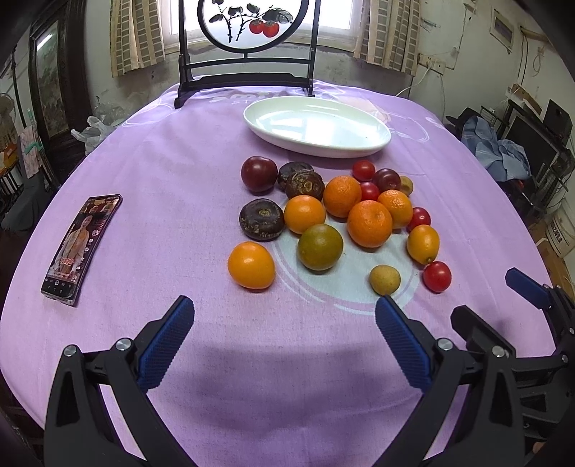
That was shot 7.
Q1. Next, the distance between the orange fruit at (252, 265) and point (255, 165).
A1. Estimated: 11.9 cm.

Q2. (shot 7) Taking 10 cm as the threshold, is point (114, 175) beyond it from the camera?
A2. Yes

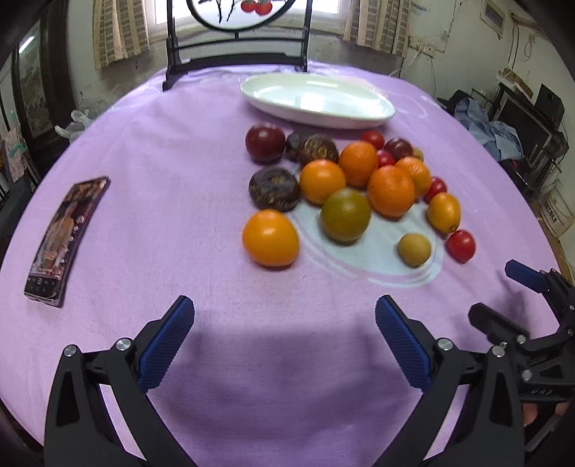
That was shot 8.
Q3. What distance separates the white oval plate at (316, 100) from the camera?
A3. I'd say 32.9 cm.

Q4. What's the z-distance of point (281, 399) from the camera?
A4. Somewhere near 10.0 cm.

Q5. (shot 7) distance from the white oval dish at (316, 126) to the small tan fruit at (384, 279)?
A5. The distance is about 31.2 cm.

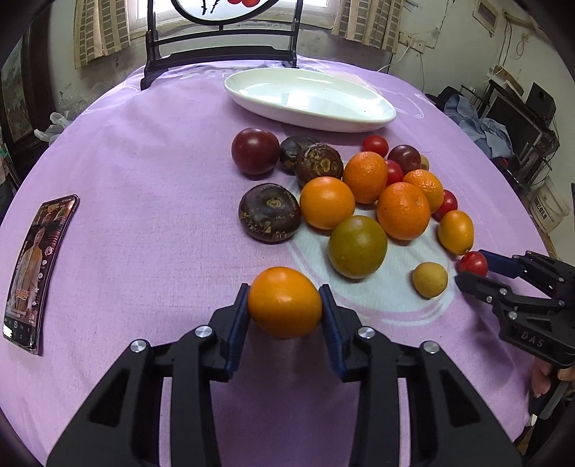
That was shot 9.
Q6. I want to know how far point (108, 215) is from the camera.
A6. Roughly 14.5 cm from the viewpoint.

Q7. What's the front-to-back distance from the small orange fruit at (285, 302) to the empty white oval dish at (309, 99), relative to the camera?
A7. 20.4 cm more distance.

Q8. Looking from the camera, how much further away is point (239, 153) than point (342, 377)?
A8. Roughly 9.9 cm farther from the camera.

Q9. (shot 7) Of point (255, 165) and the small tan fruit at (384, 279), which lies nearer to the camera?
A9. It looks like the small tan fruit at (384, 279) is nearer.

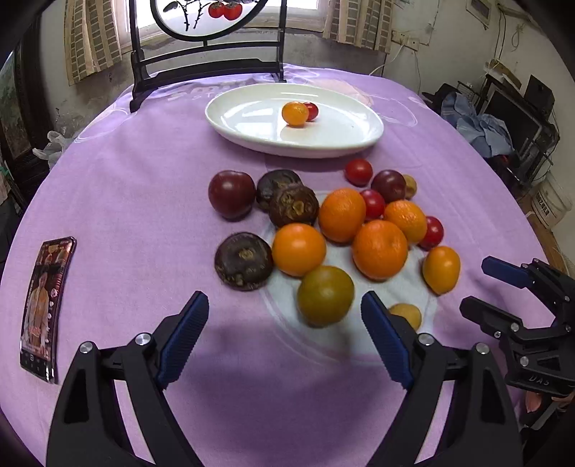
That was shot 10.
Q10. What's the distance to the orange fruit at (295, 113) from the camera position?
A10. Looks like 25.5 cm.

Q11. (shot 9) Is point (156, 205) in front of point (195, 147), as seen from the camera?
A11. Yes

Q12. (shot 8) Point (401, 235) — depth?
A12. About 17.5 cm from the camera.

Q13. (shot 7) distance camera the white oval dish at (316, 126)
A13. About 36.6 cm from the camera.

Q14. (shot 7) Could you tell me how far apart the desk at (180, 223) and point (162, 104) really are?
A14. 46.6 cm or so.

